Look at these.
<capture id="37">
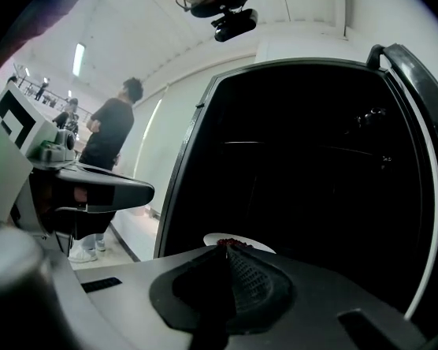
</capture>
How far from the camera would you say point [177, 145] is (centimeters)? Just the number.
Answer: 118.8
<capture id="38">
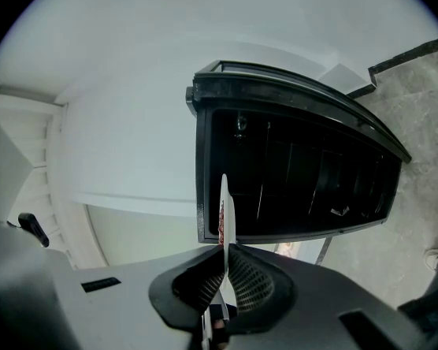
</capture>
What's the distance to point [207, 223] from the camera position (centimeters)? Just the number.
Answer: 32.5
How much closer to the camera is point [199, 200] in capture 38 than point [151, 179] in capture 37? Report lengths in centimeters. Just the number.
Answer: 96.9
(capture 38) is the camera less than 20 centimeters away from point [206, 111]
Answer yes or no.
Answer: No.
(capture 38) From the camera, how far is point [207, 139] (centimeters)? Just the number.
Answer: 29.3
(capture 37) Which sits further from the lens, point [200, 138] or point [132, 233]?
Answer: point [132, 233]
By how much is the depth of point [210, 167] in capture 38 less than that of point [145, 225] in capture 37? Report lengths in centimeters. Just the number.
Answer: 78.0
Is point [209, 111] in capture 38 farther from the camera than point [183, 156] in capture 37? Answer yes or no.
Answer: Yes.
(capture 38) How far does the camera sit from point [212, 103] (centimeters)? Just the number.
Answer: 26.7
